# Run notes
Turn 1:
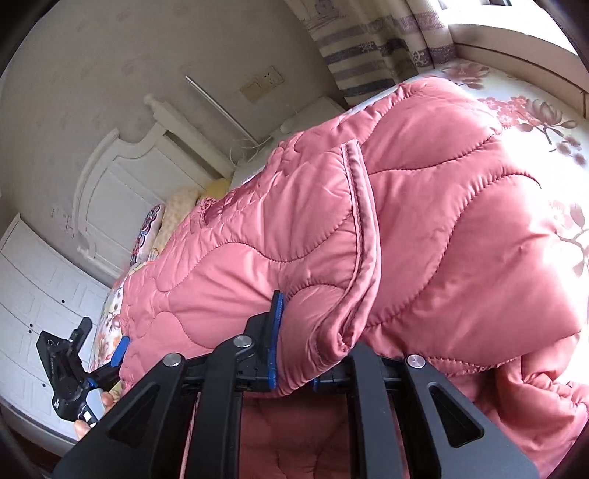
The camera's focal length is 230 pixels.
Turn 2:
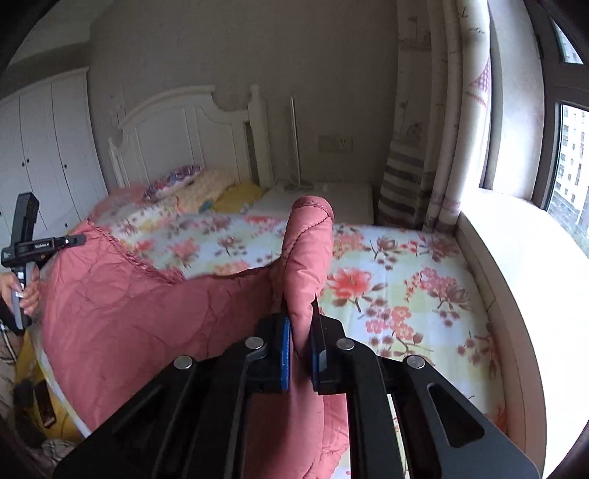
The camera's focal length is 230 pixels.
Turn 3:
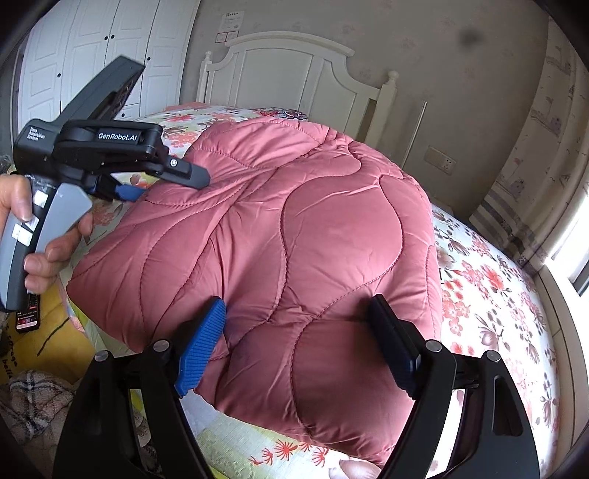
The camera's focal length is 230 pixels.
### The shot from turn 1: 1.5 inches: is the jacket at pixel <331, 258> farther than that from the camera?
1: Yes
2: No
1

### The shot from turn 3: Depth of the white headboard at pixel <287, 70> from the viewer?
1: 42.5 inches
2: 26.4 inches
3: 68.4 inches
1

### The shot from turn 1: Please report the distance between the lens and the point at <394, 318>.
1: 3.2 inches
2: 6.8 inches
1

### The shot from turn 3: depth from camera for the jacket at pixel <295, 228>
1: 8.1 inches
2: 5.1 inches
2

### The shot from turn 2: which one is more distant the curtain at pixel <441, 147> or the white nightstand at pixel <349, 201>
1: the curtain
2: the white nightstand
2

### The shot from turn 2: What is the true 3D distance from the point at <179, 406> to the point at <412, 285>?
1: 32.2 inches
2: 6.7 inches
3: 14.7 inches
3

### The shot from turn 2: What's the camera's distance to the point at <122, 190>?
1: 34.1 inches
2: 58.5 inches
2

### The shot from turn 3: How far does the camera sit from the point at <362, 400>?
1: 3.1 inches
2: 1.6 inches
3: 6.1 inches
1

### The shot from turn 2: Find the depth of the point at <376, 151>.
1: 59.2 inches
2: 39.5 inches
2

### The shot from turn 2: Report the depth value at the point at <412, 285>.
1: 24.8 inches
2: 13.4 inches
2

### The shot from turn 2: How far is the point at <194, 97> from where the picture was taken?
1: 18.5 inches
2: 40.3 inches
2

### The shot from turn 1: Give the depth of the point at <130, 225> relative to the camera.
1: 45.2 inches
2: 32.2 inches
1

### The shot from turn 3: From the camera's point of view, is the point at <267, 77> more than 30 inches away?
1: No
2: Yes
2

